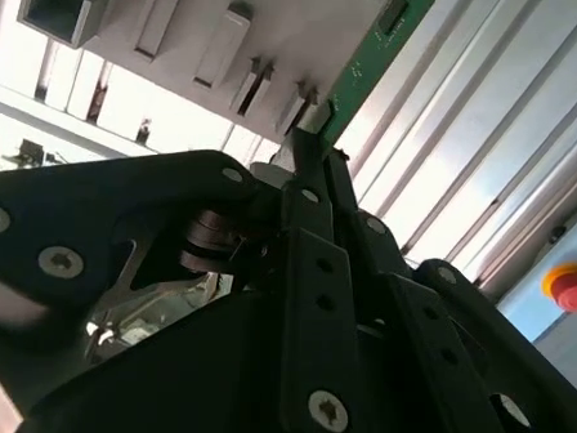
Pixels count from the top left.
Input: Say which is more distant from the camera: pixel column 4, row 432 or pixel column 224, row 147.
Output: pixel column 224, row 147
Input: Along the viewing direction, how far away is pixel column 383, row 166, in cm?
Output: 40.2
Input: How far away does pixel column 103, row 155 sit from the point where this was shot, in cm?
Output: 39.9
